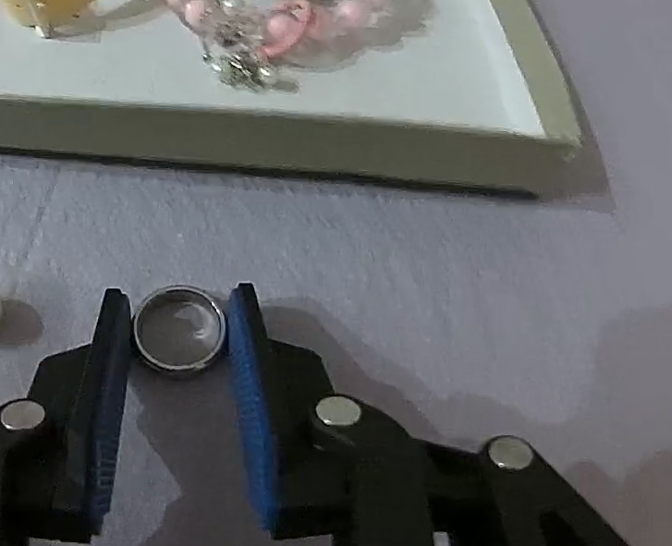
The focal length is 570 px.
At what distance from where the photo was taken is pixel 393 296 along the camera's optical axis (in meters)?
0.145

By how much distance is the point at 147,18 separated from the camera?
0.176m

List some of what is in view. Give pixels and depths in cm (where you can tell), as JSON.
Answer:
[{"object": "silver ring", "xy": [178, 334]}, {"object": "shallow grey cardboard tray", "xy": [88, 116], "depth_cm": 12.6}]

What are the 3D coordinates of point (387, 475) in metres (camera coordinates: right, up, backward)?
(0.008, -0.028, -0.076)

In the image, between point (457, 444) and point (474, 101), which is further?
point (474, 101)

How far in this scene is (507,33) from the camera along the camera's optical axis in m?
0.186

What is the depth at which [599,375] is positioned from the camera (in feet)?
0.476

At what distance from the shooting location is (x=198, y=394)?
0.124 m

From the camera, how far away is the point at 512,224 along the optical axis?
0.536 ft

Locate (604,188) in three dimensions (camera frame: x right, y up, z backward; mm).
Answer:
(93, 23, -178)

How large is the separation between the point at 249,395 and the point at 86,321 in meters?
0.053

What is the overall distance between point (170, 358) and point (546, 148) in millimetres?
109

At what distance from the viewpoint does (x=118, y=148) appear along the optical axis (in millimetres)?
138

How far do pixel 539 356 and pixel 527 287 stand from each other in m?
0.020

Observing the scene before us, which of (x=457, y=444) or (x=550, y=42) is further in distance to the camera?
(x=550, y=42)

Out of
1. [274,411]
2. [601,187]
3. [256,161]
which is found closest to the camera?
[274,411]

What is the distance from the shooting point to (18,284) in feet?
0.410

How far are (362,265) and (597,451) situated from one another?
82 millimetres
